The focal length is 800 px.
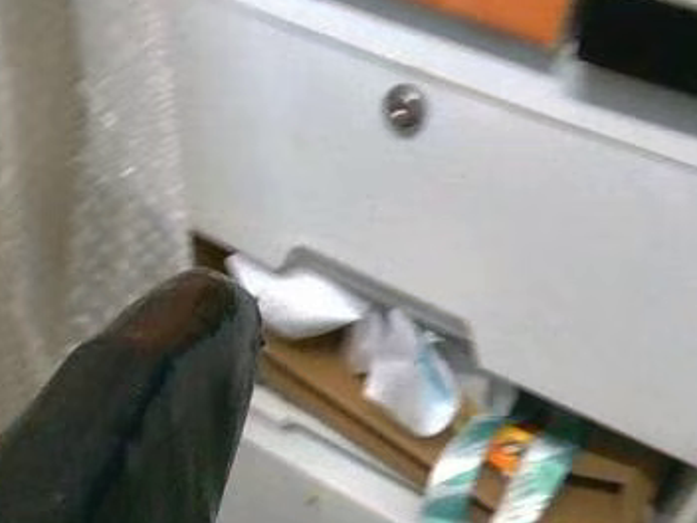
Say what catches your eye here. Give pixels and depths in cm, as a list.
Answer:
- small round metal knob (400,111): 38.0 cm

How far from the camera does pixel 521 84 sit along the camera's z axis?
1.121ft

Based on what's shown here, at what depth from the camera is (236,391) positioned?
0.310ft

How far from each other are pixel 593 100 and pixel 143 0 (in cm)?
23.2

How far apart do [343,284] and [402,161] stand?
0.315 feet

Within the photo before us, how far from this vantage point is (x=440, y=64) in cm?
35.9

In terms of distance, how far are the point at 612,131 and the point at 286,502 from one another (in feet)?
1.209

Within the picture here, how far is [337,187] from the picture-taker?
425 millimetres

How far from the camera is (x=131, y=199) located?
0.462m

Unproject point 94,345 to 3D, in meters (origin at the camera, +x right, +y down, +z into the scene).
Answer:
(-0.023, 0.008, 0.078)

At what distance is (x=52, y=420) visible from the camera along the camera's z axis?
0.068m

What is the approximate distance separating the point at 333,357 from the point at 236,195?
122 mm

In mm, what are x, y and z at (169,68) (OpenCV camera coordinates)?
(-92, -100, 436)

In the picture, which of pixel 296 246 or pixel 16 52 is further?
pixel 296 246

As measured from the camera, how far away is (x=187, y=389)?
3.05 inches

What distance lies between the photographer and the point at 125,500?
66mm

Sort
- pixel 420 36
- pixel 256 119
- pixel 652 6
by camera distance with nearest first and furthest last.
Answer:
1. pixel 652 6
2. pixel 420 36
3. pixel 256 119

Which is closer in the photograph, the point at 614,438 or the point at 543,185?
the point at 543,185
